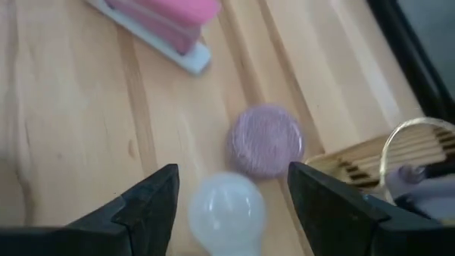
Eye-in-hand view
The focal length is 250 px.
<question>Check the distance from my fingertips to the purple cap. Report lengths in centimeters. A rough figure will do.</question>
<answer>approx. 9 cm</answer>
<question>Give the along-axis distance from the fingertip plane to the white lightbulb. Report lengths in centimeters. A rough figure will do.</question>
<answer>approx. 4 cm</answer>
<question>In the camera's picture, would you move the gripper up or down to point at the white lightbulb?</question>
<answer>down</answer>
